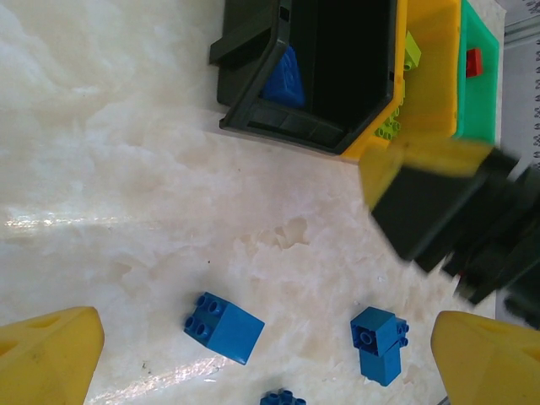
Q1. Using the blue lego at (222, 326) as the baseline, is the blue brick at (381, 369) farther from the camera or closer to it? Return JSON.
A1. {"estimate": "farther"}

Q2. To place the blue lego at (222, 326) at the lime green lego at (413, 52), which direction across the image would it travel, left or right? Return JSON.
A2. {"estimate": "right"}

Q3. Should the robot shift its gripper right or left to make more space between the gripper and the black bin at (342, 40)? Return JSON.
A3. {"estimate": "left"}

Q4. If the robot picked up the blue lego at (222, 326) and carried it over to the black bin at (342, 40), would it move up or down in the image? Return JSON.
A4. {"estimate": "up"}

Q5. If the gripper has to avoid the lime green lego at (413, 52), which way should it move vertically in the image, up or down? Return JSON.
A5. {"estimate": "down"}

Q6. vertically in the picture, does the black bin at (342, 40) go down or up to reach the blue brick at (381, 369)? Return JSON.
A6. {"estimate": "down"}

